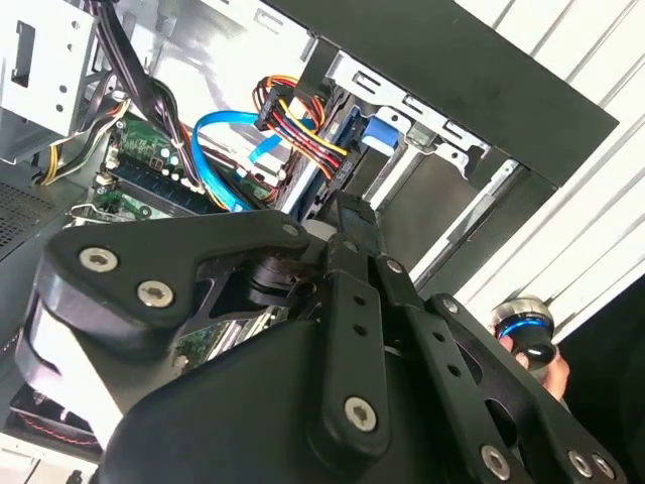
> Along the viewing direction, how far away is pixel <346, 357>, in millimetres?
I'd say 71 millimetres.
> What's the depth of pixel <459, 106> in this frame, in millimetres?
Depth: 170 millimetres.
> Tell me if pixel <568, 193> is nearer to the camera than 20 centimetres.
No.
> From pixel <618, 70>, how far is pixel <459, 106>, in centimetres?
About 25.2 centimetres.
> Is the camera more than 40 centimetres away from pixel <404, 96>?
No.
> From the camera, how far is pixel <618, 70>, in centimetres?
Approximately 32.2 centimetres.
